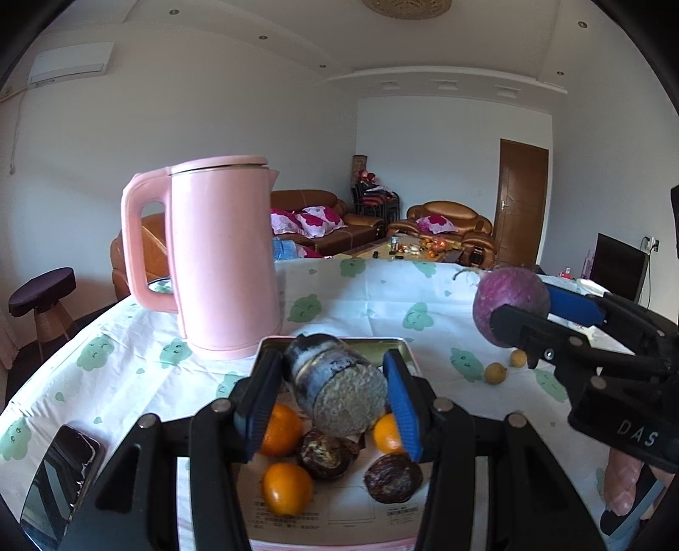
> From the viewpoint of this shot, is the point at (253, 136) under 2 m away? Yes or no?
No.
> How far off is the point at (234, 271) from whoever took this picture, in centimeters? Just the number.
26.3
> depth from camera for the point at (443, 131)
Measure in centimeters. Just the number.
343.9
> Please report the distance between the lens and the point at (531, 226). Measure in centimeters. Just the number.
320.1
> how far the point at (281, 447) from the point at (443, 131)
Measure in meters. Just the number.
4.681
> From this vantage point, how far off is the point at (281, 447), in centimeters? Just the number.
15.9
